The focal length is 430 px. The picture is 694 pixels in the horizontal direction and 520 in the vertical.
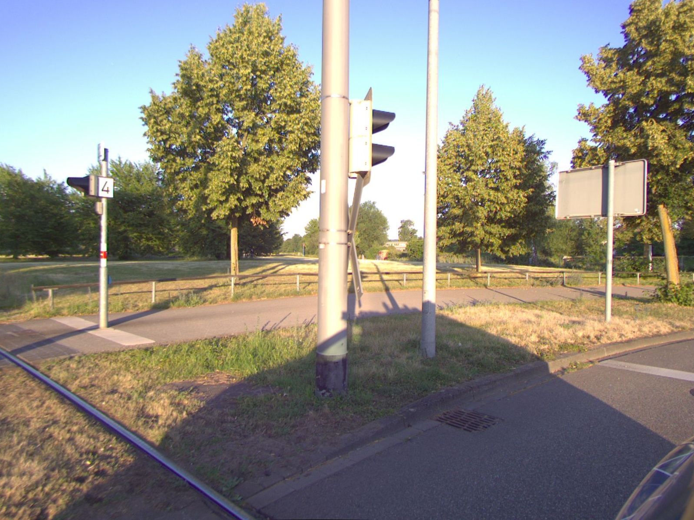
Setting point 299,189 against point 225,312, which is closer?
point 225,312

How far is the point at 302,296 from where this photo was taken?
13.3 m

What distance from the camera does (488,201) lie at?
1968cm

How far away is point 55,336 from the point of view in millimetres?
7196

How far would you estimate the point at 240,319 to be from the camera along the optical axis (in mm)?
9216

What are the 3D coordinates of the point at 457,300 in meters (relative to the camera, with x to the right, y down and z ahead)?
(3.34, 1.18, 13.34)

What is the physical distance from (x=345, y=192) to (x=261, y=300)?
8.50m

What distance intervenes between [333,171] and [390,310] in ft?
23.5

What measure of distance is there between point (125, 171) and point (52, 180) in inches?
312

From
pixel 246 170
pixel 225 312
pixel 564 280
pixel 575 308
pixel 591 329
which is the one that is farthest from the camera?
pixel 564 280

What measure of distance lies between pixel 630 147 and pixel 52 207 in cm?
4455

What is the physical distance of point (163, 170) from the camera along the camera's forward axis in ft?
47.1

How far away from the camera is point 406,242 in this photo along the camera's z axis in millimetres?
77845

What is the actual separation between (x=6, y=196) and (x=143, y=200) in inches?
430

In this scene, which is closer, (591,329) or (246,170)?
(591,329)

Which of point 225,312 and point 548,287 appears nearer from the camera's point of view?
point 225,312

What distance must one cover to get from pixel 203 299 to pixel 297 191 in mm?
5113

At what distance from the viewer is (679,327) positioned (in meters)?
9.06

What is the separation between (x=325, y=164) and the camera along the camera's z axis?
4521 millimetres

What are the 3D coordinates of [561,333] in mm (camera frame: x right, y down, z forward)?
(3709, 1232, 7712)

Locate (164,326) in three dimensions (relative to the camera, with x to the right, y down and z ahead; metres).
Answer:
(-3.64, 1.26, 8.37)

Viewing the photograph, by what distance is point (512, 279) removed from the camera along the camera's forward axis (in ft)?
72.8

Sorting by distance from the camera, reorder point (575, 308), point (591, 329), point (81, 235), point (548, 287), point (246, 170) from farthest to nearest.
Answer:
point (81, 235) > point (548, 287) > point (246, 170) > point (575, 308) > point (591, 329)
